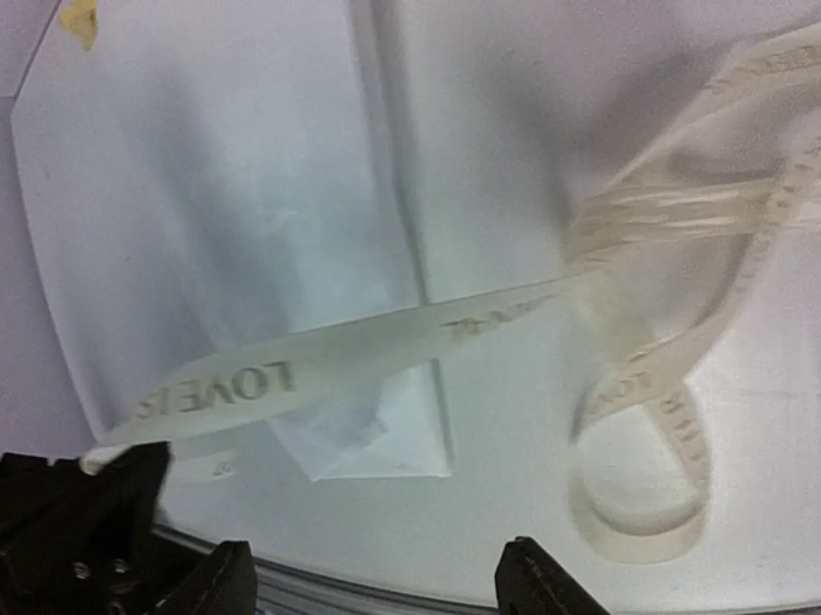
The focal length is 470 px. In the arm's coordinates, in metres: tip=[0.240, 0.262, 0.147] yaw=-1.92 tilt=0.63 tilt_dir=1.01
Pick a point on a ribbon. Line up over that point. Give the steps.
Ribbon: at (357, 355)
Spot straight below the gripper: (565, 348)
Offset right in the picture ≈ -0.037 m
Offset up in the picture ≈ 0.027 m
Picture right, in the arm's axes = (cos(yaw), sin(yaw)) = (cos(-1.92), sin(-1.92)) = (-0.342, -0.940)
Picture up, in the arm's axes = (-sin(yaw), cos(yaw)) = (0.940, -0.342)
Move = offset right * picture right + offset up * picture up = -0.037 * (-0.342, -0.940) + 0.027 * (0.940, -0.342) = (0.038, 0.026) m
New position = tip + move = (0.240, 0.262) + (0.038, 0.026) = (0.278, 0.288) m
Distance to move = sqrt(0.038^2 + 0.026^2) = 0.046 m
Lined up before the move (within 0.02 m)? 0.046 >= 0.02, so no
